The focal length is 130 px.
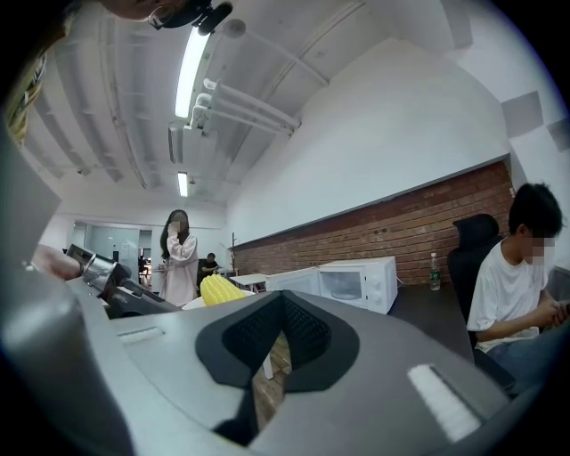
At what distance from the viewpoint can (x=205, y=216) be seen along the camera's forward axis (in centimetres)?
431.1

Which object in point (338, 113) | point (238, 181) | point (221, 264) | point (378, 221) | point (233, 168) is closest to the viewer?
point (378, 221)

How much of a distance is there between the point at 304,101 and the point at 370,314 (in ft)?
7.62

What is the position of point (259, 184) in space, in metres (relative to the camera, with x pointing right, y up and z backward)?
(-0.493, 0.780, -2.498)

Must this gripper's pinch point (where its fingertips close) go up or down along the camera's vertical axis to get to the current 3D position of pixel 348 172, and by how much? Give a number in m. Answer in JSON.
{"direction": "up", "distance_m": 0.517}

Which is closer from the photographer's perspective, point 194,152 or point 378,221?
point 378,221

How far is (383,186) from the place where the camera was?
0.84 m

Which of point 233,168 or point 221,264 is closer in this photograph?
point 233,168

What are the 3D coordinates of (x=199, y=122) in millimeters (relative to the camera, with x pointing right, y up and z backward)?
(-1155, 1380, -1356)

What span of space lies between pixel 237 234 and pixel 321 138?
2.97 metres

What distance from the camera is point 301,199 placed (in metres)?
1.55

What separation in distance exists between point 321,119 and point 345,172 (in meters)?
0.79

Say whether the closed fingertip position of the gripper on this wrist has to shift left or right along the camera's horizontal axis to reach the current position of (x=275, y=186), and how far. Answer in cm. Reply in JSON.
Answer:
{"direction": "left", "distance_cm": 14.2}

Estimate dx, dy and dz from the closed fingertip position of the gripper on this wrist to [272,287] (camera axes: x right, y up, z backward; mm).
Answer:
(-64, -277, -571)

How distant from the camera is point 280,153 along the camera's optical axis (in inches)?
77.70

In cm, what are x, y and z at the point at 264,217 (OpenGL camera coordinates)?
(-34.3, 12.9, -224.1)

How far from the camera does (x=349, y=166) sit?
41.76 inches

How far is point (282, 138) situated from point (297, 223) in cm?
142.7

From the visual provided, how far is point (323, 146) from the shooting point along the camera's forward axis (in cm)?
129.0

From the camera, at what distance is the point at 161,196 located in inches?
139.26

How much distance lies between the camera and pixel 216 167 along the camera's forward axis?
9.550 ft

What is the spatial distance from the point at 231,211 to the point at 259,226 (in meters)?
2.17

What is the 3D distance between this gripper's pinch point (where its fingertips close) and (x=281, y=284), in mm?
668

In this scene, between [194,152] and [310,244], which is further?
[194,152]

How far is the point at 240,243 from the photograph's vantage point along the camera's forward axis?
3.25 metres

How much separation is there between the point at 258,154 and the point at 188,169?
5.946 ft

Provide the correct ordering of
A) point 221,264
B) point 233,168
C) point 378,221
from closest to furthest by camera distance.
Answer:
1. point 378,221
2. point 233,168
3. point 221,264
